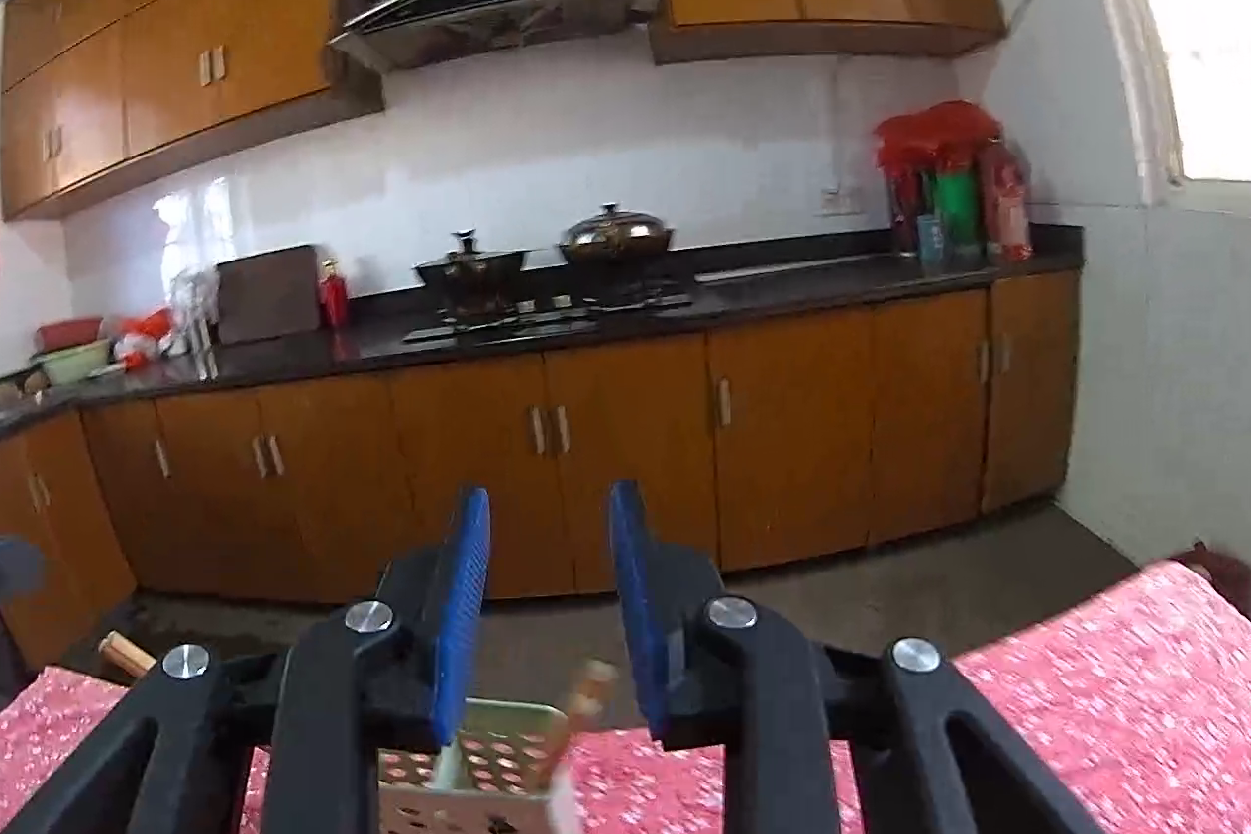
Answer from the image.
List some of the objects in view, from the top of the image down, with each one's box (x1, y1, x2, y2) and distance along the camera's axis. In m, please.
- red plastic bag: [875, 100, 1001, 172], 1.528 m
- red bottle: [979, 139, 1032, 263], 1.349 m
- green bottle: [936, 169, 981, 263], 1.548 m
- black wok with lid: [560, 203, 674, 264], 1.535 m
- black wok with lid: [414, 230, 526, 305], 1.548 m
- dark cutting board: [217, 245, 321, 345], 1.959 m
- red bottle: [319, 259, 350, 331], 1.923 m
- gas stove: [402, 276, 693, 345], 1.517 m

